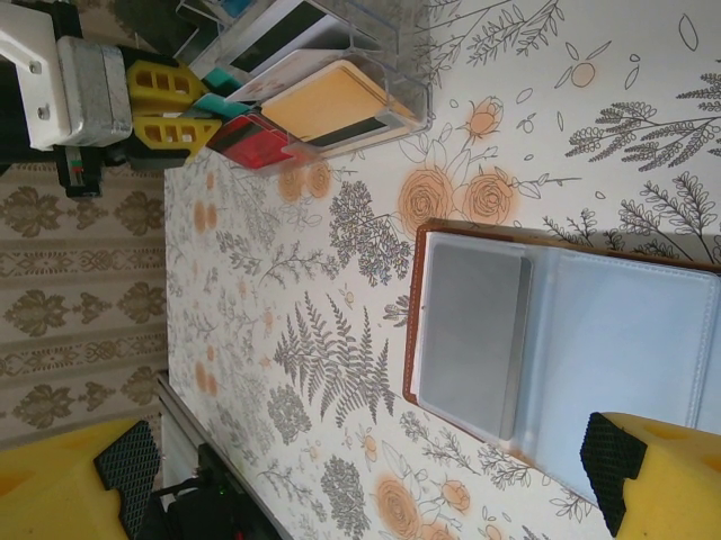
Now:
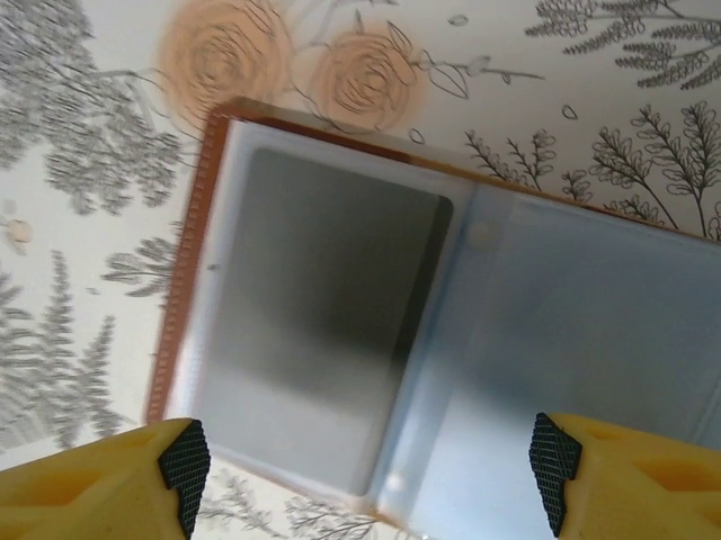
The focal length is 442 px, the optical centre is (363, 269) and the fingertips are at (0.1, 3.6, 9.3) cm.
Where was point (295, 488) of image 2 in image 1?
[473, 435]
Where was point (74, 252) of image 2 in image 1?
[371, 305]
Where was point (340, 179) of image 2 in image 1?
[474, 255]
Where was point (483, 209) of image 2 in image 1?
[550, 262]
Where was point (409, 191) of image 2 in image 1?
[507, 257]
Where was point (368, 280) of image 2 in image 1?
[494, 309]
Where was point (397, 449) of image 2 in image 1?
[527, 414]
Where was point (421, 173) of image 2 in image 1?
[512, 246]
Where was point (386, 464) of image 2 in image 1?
[522, 423]
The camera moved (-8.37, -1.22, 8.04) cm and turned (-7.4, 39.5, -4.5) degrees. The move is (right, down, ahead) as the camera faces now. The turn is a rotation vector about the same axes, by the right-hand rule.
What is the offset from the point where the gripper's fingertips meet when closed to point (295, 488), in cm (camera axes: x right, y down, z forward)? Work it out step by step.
Match in image 1: (473, 435)
Lens distortion: small
Without the rotation = (473, 435) rotated by (7.4, -39.5, 4.5) degrees = (141, 377)
Disparity in x = 141 - 295 = -154 px
Pixels from centre = 141 - 363 = -222 px
Depth = (focal length * move right - pixels from centre * move ahead) / disparity = (442 * (-8.37) - (-222) * 8.04) / (-154) = (-3699.54 - (-1784.88)) / (-154) = -1914.66 / (-154) = 12.4 cm
Right of the camera = (x - centre x) * depth / focal length = (295 - 363) * 12.4 / 442 = -1.9 cm
Down from the camera = (y - centre y) * depth / focal length = (488 - 269) * 12.4 / 442 = 6.1 cm
From the fingertips = (right, down, depth) - fingertips = (-1.9, 6.1, 12.4) - (0.1, 3.6, 9.3) = (-2.0, 2.5, 3.1) cm
Between the fingers? no
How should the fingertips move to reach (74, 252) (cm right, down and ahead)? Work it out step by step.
Match in image 1: (371, 305)
Lens distortion: small
Without the rotation = (371, 305) rotated by (7.4, -39.5, 4.5) degrees = (11, 233)
Disparity in x = 11 - 74 = -63 px
Pixels from centre = 11 - 363 = -352 px
Depth = (focal length * move right - pixels from centre * move ahead) / disparity = (442 * (-8.37) - (-352) * 8.04) / (-63) = (-3699.54 - (-2830.08)) / (-63) = -869.46 / (-63) = 13.8 cm
Right of the camera ≈ -9.2 cm
Down from the camera ≈ -0.5 cm
From the fingertips = (right, down, depth) - fingertips = (-9.2, -0.5, 13.8) - (0.1, 3.6, 9.3) = (-9.3, -4.1, 4.5) cm
Between the fingers? no
